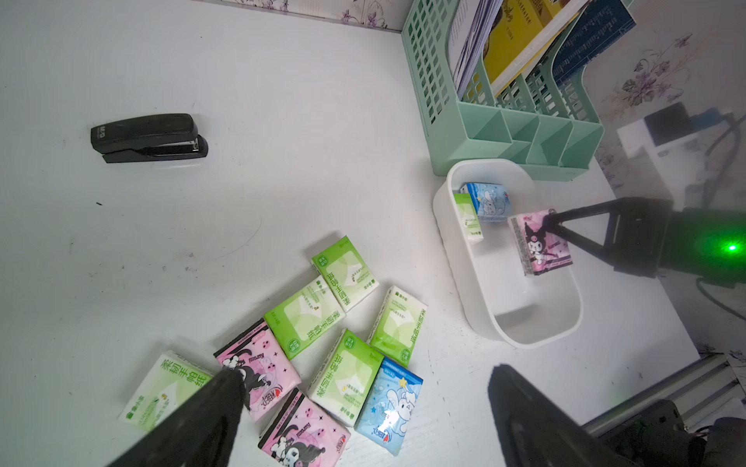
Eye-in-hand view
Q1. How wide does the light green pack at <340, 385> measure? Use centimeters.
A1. For the light green pack at <340, 385>, the width is 5.5 centimetres.

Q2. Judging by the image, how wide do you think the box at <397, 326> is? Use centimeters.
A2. The box at <397, 326> is roughly 5.3 centimetres across.

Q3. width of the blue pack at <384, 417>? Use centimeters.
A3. The width of the blue pack at <384, 417> is 5.2 centimetres.

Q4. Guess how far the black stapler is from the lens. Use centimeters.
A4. From the viewpoint of this photo, the black stapler is 29.2 centimetres away.

